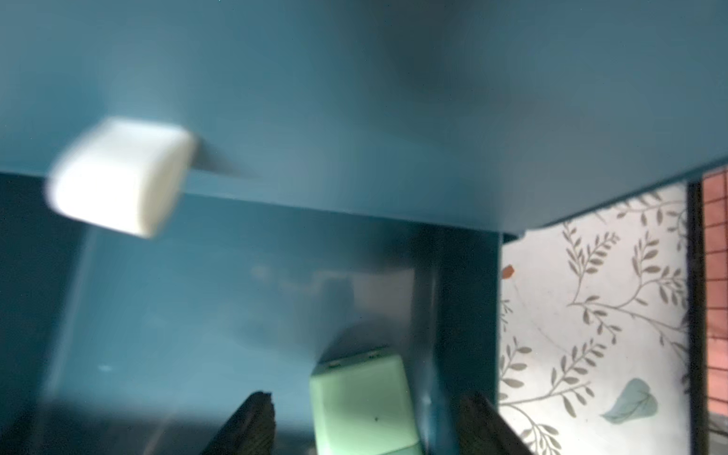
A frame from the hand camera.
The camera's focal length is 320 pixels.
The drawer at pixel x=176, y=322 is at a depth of 15.3 cm.
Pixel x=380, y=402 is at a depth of 12.6 cm.
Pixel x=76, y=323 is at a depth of 15.0 cm.
